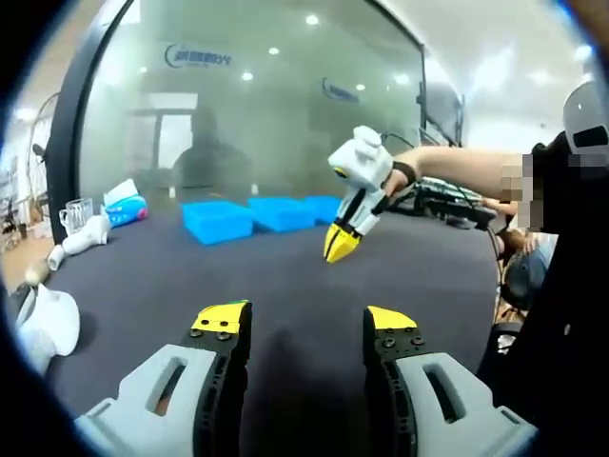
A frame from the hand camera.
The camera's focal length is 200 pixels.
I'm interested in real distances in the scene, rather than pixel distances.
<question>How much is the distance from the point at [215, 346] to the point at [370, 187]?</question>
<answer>Roughly 10.8 inches in a straight line.</answer>
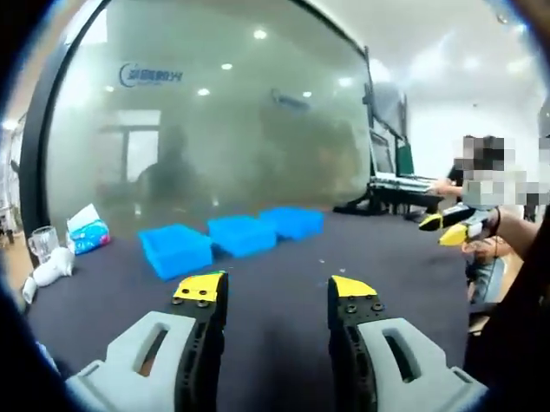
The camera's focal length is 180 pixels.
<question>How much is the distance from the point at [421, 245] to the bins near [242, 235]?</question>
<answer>Roughly 16.8 inches in a straight line.</answer>
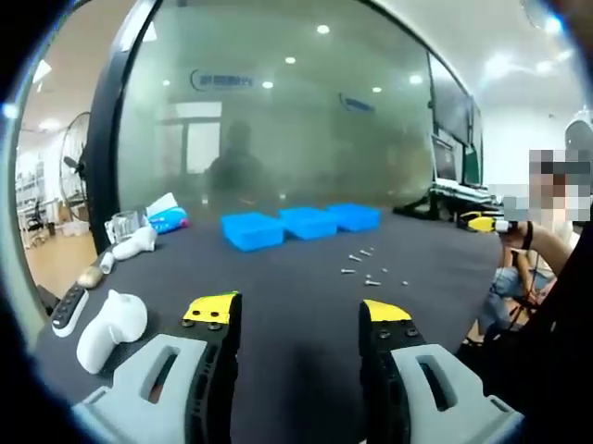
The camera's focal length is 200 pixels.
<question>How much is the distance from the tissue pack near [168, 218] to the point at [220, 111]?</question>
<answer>Roughly 16.2 inches in a straight line.</answer>
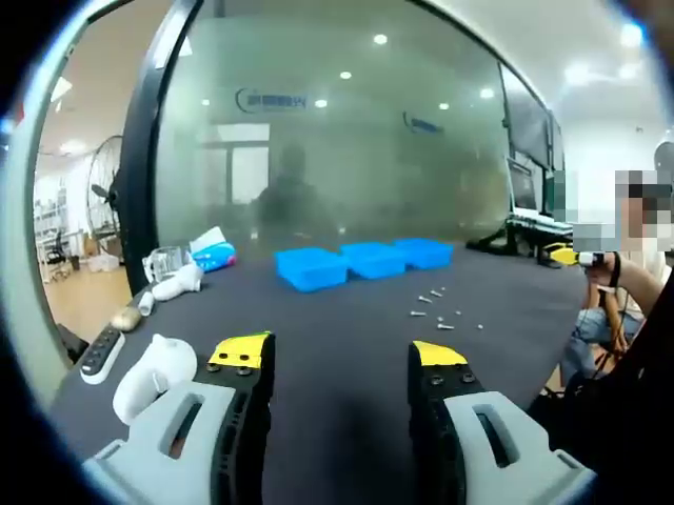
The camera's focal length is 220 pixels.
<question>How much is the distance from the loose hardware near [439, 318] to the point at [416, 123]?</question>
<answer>Roughly 31.9 inches in a straight line.</answer>
